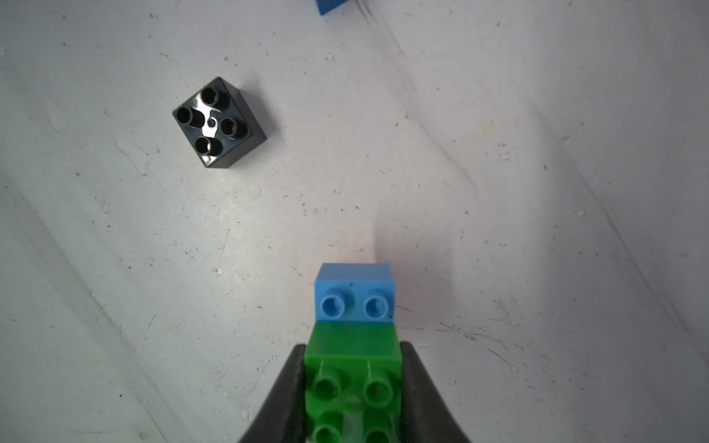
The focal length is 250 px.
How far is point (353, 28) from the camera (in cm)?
13.5
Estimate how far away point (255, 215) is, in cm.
15.3
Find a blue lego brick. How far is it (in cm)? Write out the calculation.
Position in the image: (355, 289)
Edge pixels: (314, 292), (395, 293)
Size in the image = √((395 - 314)² + (293 - 292)²) = 81 px
Physical size ≈ 3.0 cm
Depth = focal length · physical size / size in the image = 250 · 3.0 / 81 = 9.3 cm
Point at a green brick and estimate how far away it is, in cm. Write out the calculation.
Position in the image: (353, 353)
Edge pixels: (305, 382), (401, 382)
Size in the image = 401 - 305 = 96 px
Physical size ≈ 2.9 cm
Depth = focal length · physical size / size in the image = 250 · 2.9 / 96 = 7.6 cm
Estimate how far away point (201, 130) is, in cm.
12.8
